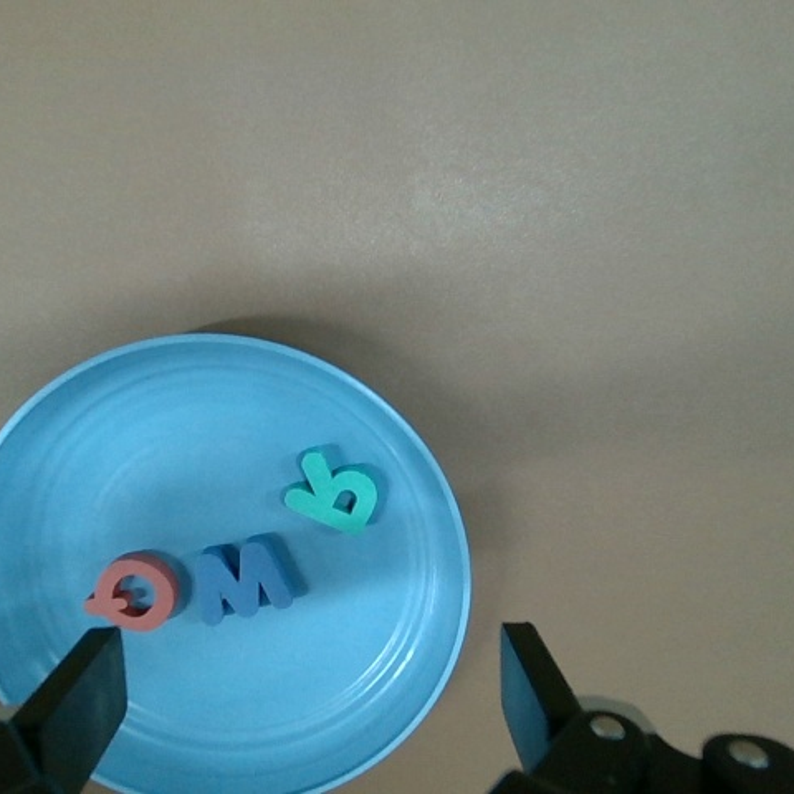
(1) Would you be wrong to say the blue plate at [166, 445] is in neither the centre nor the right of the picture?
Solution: no
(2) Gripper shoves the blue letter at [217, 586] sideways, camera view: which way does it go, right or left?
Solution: left
